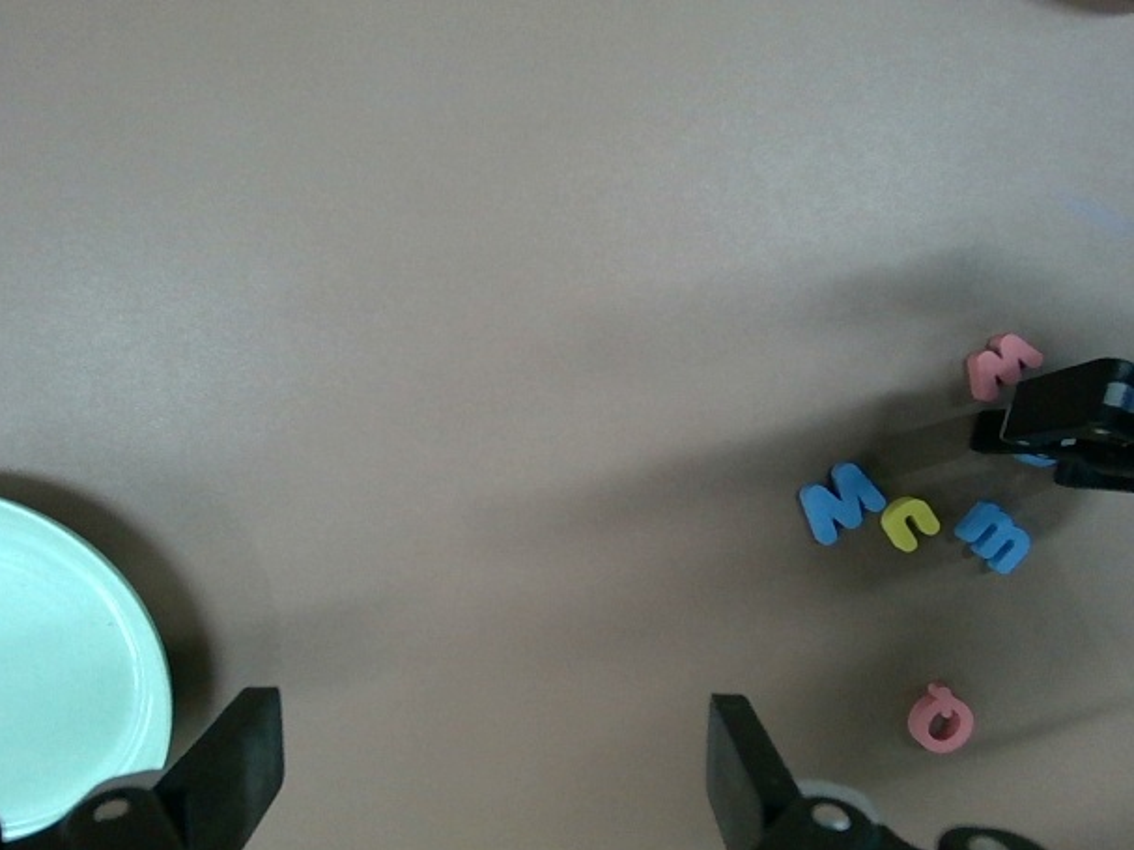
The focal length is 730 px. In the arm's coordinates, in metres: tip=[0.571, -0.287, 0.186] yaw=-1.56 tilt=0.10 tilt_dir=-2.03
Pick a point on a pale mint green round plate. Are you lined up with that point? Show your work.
Pale mint green round plate: pixel (53, 671)
Where the gripper would land: (485, 531)
Error right in the picture: about -0.207 m
Error up in the picture: about -0.059 m
Picture right, in the arm's axes = (cos(yaw), sin(yaw)) = (cos(-1.56), sin(-1.56)) = (0.011, -1.000)
Picture up, in the arm's axes = (-sin(yaw), cos(yaw)) = (1.000, 0.011)
Move = error right * picture right + error up * picture up = -0.207 * (0.011, -1.000) + (-0.059) * (1.000, 0.011) = (-0.061, 0.206) m
Goal = tip + move = (0.571, -0.287) + (-0.061, 0.206) = (0.510, -0.081) m
Distance to move = sqrt((-0.061)^2 + 0.206^2) = 0.215 m
Lined up (within 0.02 m)? 0.215 >= 0.02, so no
